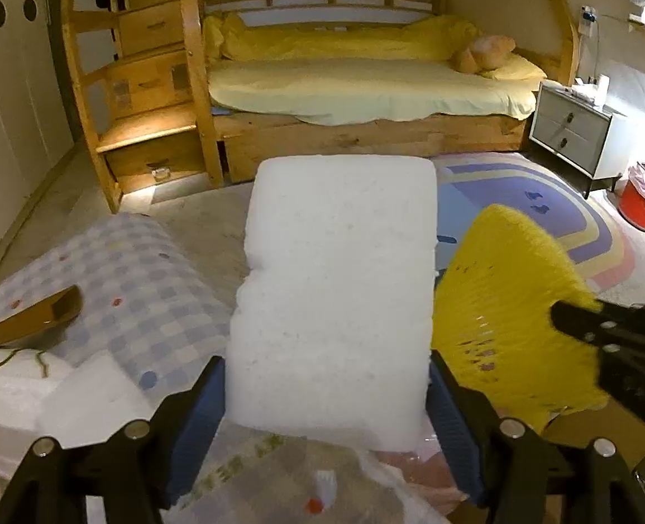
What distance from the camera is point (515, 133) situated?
1482mm

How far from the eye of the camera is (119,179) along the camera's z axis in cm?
124.6

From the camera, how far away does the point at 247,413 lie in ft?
0.343

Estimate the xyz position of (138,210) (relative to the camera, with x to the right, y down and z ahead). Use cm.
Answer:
(-72.0, -20.6, 120.1)

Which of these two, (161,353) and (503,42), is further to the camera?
(503,42)

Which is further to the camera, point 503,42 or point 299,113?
point 503,42

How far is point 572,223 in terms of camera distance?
3.579ft

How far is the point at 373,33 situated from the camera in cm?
203.9

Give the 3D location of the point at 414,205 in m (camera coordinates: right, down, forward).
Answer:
(0.030, -0.019, 0.110)

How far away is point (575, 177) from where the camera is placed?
130.2 centimetres

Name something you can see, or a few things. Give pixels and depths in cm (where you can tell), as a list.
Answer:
- red bin (641, 202)
- wooden bunk bed (370, 85): 119.5 cm
- white foam block (337, 291): 10.7 cm

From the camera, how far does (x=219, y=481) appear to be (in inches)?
6.31

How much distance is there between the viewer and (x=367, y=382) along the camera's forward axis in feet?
0.327

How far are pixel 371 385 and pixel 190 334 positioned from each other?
0.620 ft

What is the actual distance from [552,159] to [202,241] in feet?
5.427

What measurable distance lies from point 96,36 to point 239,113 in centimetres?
182.1

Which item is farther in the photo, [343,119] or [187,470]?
[343,119]

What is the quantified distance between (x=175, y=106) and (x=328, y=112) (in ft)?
2.285
